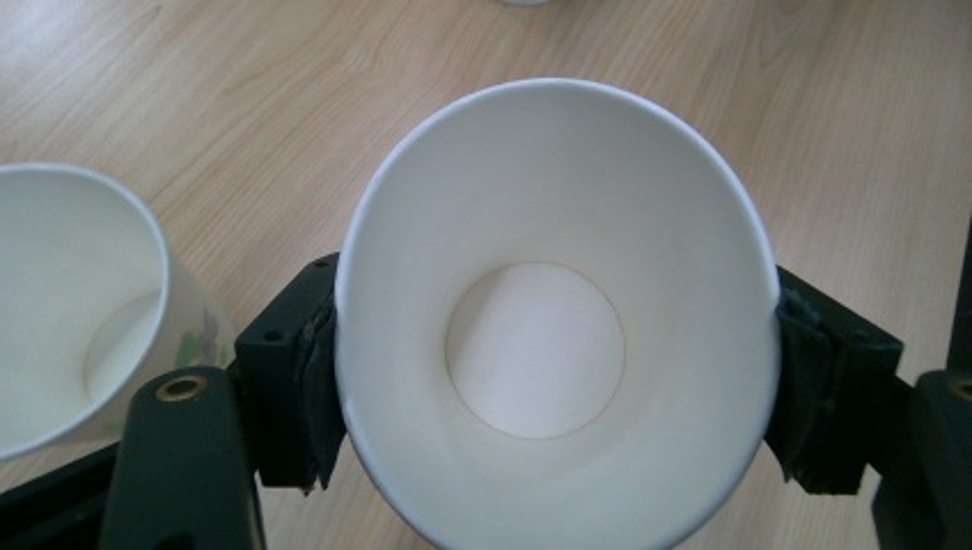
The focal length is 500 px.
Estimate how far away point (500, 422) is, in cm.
12.6
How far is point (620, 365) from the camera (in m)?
0.128
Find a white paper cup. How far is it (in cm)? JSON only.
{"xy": [558, 292], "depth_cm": 13.8}
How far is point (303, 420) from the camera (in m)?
0.070
